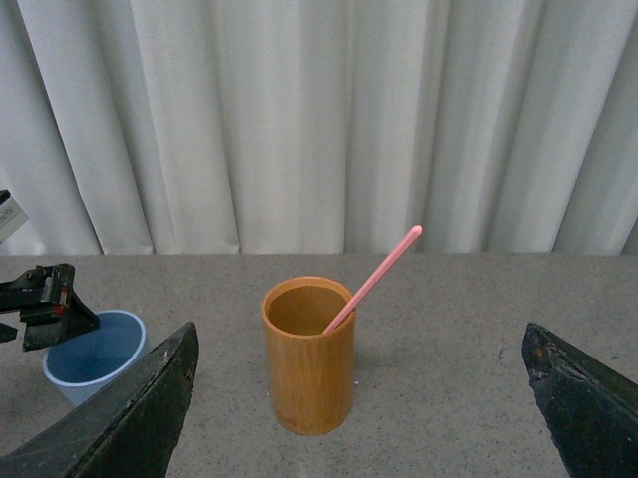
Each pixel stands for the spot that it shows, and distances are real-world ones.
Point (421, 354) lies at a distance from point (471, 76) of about 15.4 inches.
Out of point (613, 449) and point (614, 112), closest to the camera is point (613, 449).
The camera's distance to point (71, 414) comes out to 2.7 inches.
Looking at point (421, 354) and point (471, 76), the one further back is point (471, 76).
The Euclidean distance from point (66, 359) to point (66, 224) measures 13.5 inches.
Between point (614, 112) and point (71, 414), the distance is 28.9 inches.
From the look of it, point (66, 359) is 14.1 inches from the camera.
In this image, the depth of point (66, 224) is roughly 24.5 inches.
